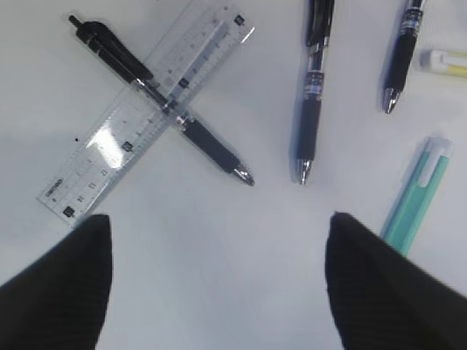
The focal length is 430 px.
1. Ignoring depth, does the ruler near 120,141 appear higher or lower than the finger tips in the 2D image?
Higher.
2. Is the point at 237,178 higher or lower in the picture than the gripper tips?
Higher.
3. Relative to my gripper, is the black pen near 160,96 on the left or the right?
Left.
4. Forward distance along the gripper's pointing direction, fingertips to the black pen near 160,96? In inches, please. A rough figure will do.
~6 in.
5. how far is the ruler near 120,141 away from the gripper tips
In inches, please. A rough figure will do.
~6 in.
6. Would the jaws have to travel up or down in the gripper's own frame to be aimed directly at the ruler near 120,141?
Down.
